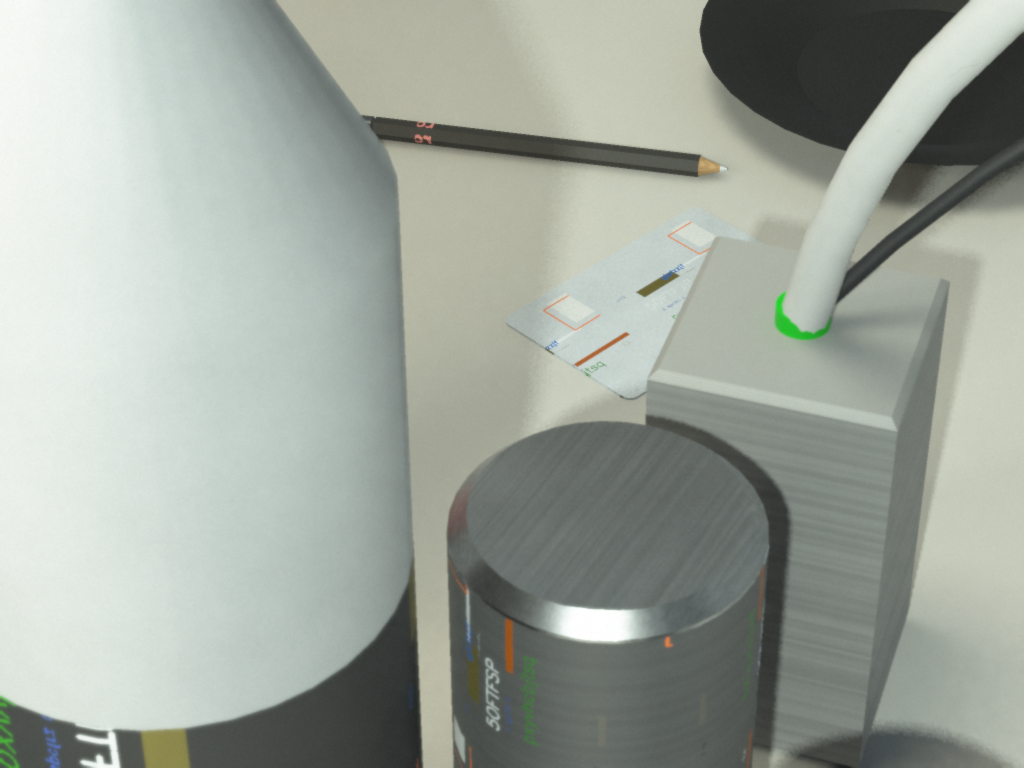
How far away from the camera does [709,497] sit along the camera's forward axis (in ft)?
1.717

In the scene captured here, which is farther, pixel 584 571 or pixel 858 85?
pixel 858 85

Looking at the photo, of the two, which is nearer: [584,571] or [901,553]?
[584,571]

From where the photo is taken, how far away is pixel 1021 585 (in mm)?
679

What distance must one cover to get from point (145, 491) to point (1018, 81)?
0.535 meters

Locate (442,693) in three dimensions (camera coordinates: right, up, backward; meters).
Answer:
(-0.018, -0.079, -0.649)

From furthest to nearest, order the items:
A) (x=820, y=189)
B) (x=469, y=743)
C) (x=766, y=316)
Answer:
(x=820, y=189) > (x=766, y=316) > (x=469, y=743)

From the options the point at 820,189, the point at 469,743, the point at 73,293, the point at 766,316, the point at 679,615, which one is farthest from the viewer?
the point at 820,189

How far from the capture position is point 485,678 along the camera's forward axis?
0.520 m

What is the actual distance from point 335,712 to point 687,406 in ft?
0.511

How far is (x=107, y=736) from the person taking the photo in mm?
430

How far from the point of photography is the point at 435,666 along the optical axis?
0.657 m

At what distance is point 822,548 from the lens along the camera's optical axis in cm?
58.6

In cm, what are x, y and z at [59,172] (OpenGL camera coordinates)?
(-6.7, 3.1, -37.5)

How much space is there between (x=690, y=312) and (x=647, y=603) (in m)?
0.108

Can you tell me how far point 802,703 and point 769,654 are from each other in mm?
17

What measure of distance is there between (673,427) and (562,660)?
0.302 feet

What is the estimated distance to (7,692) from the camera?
433 mm

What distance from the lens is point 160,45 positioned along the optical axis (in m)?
0.373

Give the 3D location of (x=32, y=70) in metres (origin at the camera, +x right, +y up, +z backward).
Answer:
(-0.070, 0.046, -0.373)

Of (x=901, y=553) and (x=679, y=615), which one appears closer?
(x=679, y=615)

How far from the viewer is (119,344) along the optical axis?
37.9cm

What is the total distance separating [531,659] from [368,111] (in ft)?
1.270
